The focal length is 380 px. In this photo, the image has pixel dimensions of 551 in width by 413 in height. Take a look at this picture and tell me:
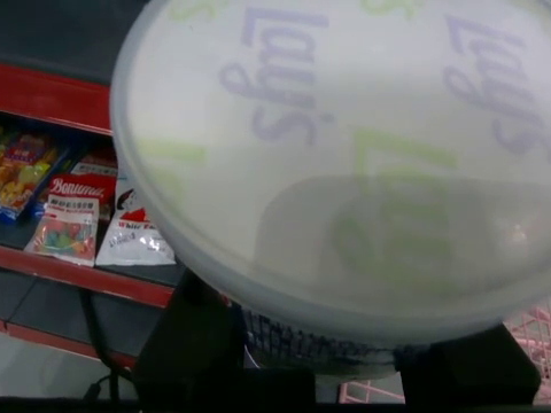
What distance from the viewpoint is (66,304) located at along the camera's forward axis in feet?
3.317

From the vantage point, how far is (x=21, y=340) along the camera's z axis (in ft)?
3.345

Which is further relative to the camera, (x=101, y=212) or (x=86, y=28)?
(x=101, y=212)

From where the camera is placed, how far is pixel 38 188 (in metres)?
0.710

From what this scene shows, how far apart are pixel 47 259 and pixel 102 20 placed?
18.11 inches

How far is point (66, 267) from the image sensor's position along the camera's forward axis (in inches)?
25.96

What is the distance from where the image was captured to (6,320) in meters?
0.993

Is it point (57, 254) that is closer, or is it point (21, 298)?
point (57, 254)

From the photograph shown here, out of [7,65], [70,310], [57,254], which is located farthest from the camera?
[70,310]

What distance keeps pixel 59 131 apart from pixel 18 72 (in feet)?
1.722

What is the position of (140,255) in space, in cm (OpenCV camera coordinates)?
(-23.1, 8.4, 65.4)

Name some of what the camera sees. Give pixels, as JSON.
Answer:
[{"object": "clear-lidded can", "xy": [375, 161]}]

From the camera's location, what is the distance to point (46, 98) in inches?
12.58

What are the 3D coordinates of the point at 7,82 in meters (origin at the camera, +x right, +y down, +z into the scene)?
(-0.224, -0.104, 0.321)

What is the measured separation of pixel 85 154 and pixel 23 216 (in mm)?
165

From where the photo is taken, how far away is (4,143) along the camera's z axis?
2.482 ft

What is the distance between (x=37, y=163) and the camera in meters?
0.736

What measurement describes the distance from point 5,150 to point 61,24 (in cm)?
51.2
